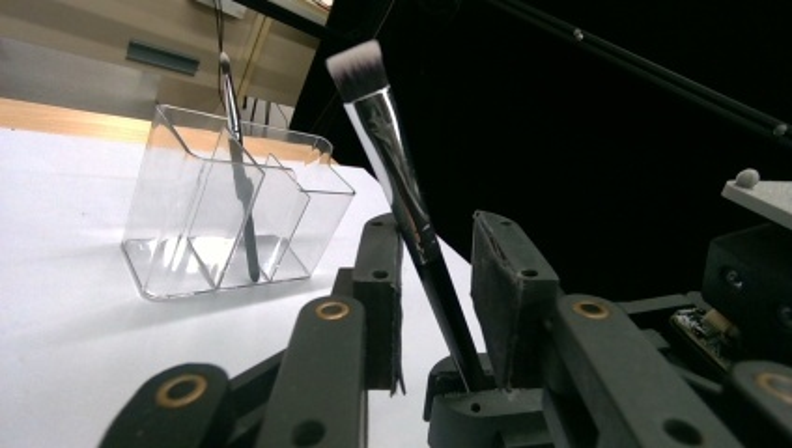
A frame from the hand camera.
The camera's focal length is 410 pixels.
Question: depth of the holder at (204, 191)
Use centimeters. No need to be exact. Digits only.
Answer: 22

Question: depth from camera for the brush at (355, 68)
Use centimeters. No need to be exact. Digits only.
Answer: 7

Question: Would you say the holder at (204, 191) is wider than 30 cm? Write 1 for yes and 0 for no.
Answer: 0

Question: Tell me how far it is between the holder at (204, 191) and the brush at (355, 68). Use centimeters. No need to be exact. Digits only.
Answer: 17

